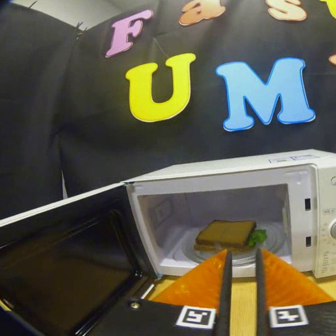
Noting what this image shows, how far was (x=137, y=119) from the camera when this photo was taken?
0.850m

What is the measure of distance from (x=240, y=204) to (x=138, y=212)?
28.7cm

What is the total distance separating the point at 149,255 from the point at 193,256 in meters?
0.091

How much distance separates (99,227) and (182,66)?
2.423 feet

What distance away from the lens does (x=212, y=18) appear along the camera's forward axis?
70.3cm

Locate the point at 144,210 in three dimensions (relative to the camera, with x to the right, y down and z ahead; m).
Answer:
(-0.047, 0.088, 0.393)

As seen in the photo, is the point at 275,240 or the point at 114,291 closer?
the point at 114,291

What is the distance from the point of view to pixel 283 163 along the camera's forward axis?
0.927ft

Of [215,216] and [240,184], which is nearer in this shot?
[240,184]

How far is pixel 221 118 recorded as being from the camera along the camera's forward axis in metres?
0.714

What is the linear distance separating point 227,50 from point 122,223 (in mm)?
758

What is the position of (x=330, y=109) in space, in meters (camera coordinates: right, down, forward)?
(0.532, -0.238, 0.540)

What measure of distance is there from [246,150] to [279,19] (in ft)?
2.196

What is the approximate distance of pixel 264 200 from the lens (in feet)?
1.633

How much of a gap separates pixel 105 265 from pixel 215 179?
9.18 inches

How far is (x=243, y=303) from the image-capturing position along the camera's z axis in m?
0.270

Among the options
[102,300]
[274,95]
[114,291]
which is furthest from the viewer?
[274,95]

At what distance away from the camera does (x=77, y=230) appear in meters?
0.251

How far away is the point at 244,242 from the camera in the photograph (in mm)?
379

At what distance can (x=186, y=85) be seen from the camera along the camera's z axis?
75.9cm

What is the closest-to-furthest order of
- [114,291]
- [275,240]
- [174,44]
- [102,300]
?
[102,300], [114,291], [275,240], [174,44]

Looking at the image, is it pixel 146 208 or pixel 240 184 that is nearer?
pixel 240 184

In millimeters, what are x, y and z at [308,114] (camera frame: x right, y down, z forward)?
(456, -218, 580)
